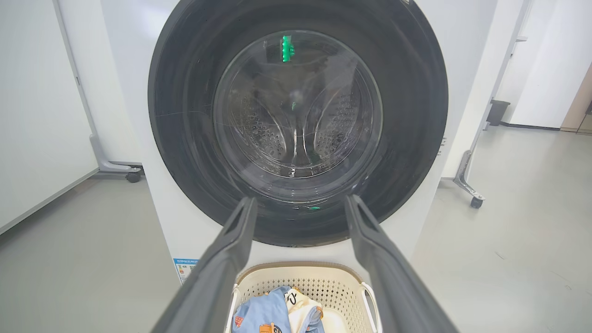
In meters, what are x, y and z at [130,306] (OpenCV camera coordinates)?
(-0.428, 0.325, 0.566)

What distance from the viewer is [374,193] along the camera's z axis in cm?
42.6

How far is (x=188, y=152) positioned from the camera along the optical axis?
1.297 ft

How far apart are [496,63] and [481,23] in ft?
2.803

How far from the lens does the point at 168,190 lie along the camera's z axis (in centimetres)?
45.2

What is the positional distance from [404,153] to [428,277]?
1.657 feet

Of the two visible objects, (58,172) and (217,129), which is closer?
(217,129)

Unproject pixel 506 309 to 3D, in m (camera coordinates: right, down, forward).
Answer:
(0.581, 0.359, 0.599)

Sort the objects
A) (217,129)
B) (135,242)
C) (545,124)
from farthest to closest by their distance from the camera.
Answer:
(545,124) > (135,242) > (217,129)

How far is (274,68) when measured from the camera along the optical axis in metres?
0.374

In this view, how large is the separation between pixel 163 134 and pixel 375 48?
0.360 meters

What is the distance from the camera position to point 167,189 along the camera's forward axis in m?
0.452

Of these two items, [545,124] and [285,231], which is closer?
[285,231]

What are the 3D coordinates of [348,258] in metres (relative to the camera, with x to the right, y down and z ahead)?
(0.124, 0.188, 0.543)

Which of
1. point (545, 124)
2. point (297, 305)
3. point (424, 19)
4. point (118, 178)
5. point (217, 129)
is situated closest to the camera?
point (424, 19)

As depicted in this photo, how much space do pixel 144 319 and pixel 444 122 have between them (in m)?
0.767

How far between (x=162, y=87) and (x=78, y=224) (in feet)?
2.781

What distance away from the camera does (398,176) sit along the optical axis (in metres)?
0.406

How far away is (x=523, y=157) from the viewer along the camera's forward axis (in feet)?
5.745

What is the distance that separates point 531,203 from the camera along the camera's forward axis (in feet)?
3.669

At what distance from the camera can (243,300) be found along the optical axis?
0.497 metres

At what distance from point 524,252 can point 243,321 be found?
1.013 metres

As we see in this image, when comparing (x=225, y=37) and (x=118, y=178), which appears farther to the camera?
(x=118, y=178)
